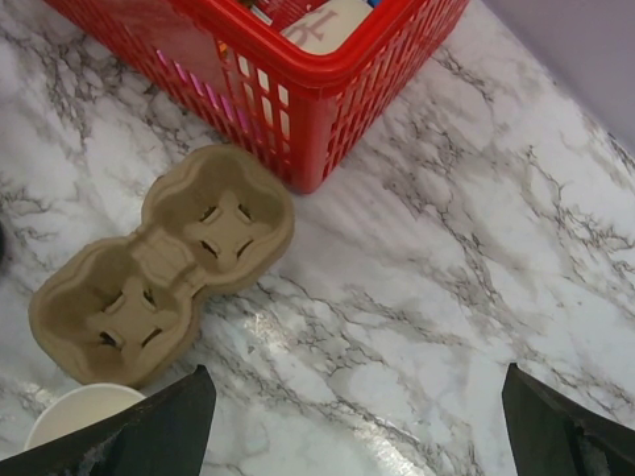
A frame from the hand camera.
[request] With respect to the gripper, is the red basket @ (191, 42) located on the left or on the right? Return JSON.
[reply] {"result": "left"}
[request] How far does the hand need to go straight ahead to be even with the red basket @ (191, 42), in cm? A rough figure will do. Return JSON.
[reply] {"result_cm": 27}
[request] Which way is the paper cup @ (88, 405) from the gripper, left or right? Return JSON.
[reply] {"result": "left"}
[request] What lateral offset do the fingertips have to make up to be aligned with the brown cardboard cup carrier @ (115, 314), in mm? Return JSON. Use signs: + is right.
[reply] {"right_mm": -210}
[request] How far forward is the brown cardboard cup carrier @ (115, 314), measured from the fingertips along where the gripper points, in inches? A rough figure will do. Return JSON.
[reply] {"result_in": 8}
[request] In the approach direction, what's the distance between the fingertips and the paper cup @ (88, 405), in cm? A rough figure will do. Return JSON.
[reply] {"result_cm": 9}
